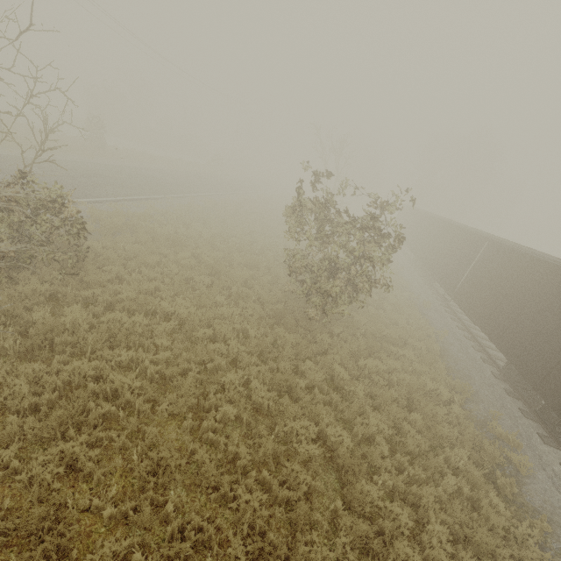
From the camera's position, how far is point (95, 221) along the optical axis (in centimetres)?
1266

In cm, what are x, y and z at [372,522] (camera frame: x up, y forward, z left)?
(-471, 545, -178)

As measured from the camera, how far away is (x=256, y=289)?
37.9ft

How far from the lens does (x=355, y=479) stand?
576 cm

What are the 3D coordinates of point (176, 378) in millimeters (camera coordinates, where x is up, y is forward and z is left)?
(-2348, 6738, 2495)

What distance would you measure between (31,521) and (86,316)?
4.44 meters

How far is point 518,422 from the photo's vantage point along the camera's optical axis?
29.9ft

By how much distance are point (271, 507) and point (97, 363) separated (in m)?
4.44

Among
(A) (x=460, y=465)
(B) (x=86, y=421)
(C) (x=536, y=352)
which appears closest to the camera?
(B) (x=86, y=421)

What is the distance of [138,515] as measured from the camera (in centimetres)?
436

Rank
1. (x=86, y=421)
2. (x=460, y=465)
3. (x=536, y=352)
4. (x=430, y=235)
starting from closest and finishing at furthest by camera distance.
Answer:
(x=86, y=421), (x=460, y=465), (x=536, y=352), (x=430, y=235)

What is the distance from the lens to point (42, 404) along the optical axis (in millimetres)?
5168

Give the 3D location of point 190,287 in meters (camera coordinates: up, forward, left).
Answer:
(-0.29, 10.91, 3.50)

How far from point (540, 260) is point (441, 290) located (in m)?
11.3

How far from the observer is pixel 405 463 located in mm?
6582

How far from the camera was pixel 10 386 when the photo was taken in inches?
191

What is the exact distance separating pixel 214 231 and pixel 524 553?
16.4m

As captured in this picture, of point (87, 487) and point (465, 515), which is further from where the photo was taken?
point (465, 515)

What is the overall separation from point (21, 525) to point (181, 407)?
2.76 meters

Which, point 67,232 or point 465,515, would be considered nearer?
point 465,515

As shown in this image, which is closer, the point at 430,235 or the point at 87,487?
the point at 87,487

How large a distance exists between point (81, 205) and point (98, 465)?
518 inches
